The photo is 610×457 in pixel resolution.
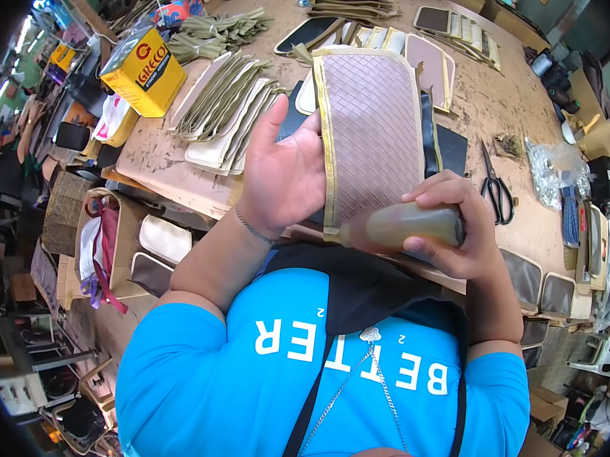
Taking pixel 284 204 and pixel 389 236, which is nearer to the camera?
pixel 389 236

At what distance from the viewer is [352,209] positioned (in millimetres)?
254

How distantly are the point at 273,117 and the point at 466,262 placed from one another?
218 mm

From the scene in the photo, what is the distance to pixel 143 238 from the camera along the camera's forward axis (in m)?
0.651

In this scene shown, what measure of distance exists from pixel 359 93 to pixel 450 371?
1.079ft

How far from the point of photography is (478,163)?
0.414 m

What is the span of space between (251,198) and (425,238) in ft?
0.557

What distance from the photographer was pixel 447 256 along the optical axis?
0.179 metres

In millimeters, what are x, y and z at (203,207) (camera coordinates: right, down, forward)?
(-221, -46, 477)

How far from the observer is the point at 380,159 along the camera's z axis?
0.238m

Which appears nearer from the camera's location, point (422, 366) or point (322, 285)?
point (422, 366)

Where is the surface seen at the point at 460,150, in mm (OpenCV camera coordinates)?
(333, -167, 402)

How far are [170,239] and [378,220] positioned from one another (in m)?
0.657

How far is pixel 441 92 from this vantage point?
1.372 feet

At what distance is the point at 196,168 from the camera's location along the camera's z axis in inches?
18.37

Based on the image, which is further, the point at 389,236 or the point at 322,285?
the point at 322,285

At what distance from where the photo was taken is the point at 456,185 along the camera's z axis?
0.515ft

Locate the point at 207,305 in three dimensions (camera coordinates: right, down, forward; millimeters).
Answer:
(-120, 94, 258)

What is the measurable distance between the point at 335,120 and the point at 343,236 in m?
0.125

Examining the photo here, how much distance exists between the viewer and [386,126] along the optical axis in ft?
0.764

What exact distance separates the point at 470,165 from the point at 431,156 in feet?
0.404
